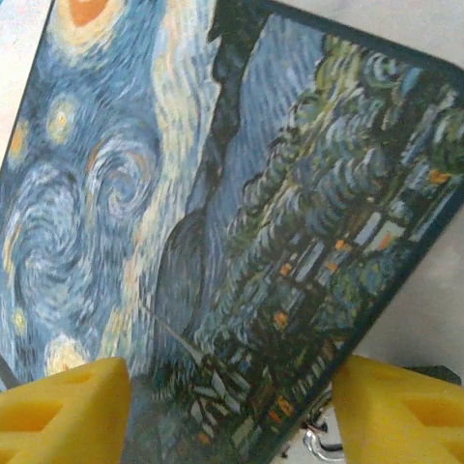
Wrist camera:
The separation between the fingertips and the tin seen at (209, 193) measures 4.5 cm.
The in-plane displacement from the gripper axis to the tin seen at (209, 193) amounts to 0.5 cm left and 4.3 cm up.
